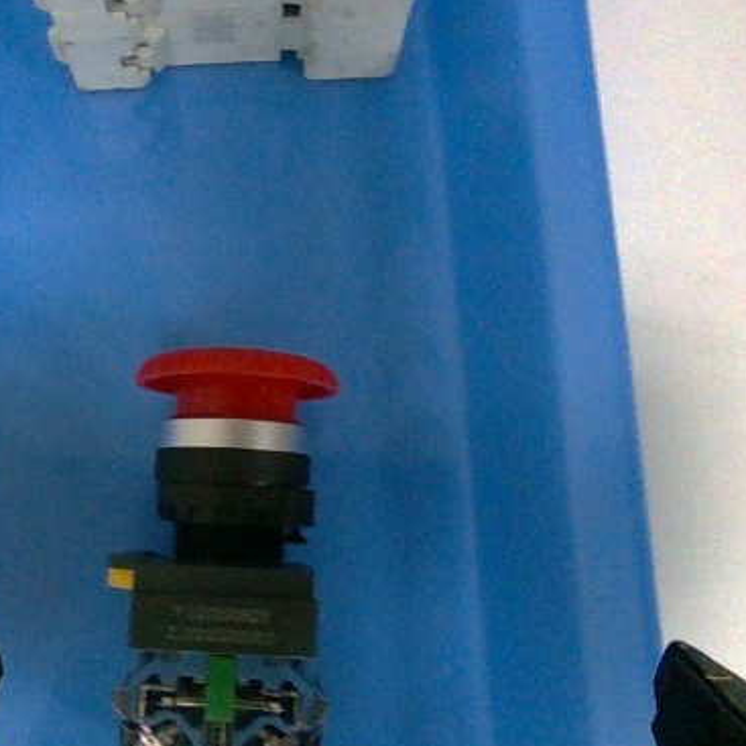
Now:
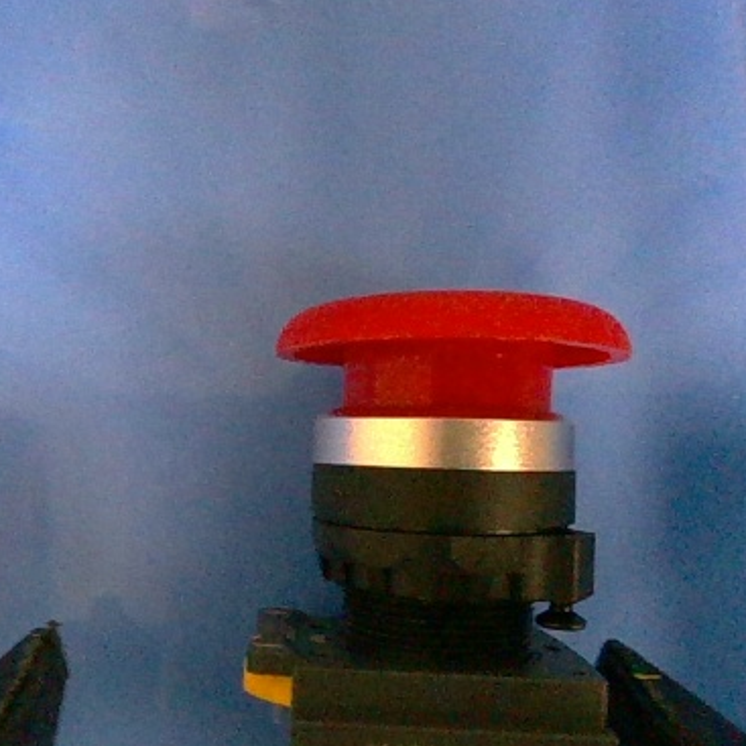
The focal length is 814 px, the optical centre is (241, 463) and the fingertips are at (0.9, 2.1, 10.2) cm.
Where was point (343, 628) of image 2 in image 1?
[172, 551]
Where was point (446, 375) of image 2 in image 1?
[233, 395]
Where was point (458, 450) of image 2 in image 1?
[236, 437]
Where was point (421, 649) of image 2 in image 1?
[214, 559]
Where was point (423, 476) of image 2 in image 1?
[215, 452]
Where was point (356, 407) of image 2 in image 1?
[182, 414]
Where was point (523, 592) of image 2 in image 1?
[270, 520]
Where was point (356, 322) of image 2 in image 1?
[182, 363]
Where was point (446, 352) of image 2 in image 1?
[233, 382]
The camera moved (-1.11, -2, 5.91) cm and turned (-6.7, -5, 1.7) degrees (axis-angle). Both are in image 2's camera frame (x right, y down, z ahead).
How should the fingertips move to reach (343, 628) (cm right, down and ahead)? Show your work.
Same point in image 1: (172, 551)
Lens distortion: small
Corrected for the turn = (172, 551) rotated by (6.7, 5, -1.7) degrees = (245, 456)
Disparity in y = 456 - 628 = -172 px
Pixels from centre = 456 - 463 = -7 px
Depth = (focal length * move down - pixels from centre * move ahead) / disparity = (814 * (-2) - (-7) * 5.91) / (-172) = (-1628 - (-41.37)) / (-172) = -1586.63 / (-172) = 9.2 cm
Right of the camera = (x - centre x) * depth / focal length = (343 - 241) * 9.2 / 814 = 1.2 cm
Down from the camera = (y - centre y) * depth / focal length = (628 - 463) * 9.2 / 814 = 1.9 cm
From the fingertips = (right, down, depth) - fingertips = (1.2, 1.9, 9.2) - (0.9, 2.1, 10.2) = (0.3, -0.2, -1.0) cm
Would the fingertips close on that exact spot? yes
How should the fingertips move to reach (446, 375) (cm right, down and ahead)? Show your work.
Same point in image 1: (233, 395)
Lens distortion: small
Corrected for the turn = (233, 395) rotated by (6.7, 5, -1.7) degrees = (301, 297)
Disparity in x = 301 - 446 = -145 px
Pixels from centre = 301 - 241 = 60 px
Depth = (focal length * move right - pixels from centre * move ahead) / disparity = (814 * (-1.11) - 60 * 5.91) / (-145) = (-903.54 - 354.6) / (-145) = -1258.14 / (-145) = 8.7 cm
Right of the camera = (x - centre x) * depth / focal length = (446 - 241) * 8.7 / 814 = 2.2 cm
Down from the camera = (y - centre y) * depth / focal length = (375 - 463) * 8.7 / 814 = -0.9 cm
From the fingertips = (right, down, depth) - fingertips = (2.2, -0.9, 8.7) - (0.9, 2.1, 10.2) = (1.3, -3.0, -1.5) cm
Would the fingertips close on that exact spot? no
